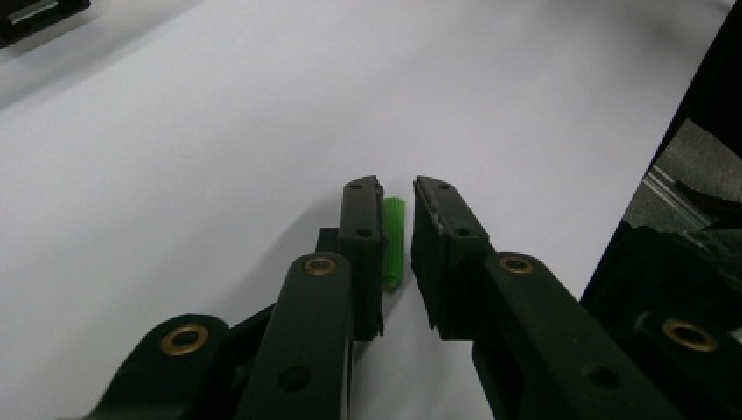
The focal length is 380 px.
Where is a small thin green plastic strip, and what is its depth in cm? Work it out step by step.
Pixel: (392, 272)
Edge pixels: (394, 198), (394, 289)
Apparent size = 289 - 198 = 91 px
Physical size: about 2.5 cm
Depth = focal length * physical size / apparent size = 380 * 2.5 / 91 = 10.4 cm
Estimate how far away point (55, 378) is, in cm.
8.5
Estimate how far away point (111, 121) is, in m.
0.108
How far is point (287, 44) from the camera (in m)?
0.133
